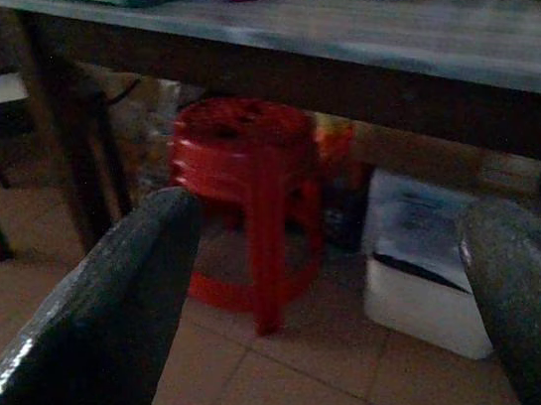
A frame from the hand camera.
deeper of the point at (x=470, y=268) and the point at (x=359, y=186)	The point at (x=359, y=186).
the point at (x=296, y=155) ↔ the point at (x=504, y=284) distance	69 cm.
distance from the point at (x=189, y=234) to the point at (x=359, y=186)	99 cm.
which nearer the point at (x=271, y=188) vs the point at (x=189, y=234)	The point at (x=189, y=234).
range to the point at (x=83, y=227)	93 cm.
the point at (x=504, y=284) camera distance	8 cm.
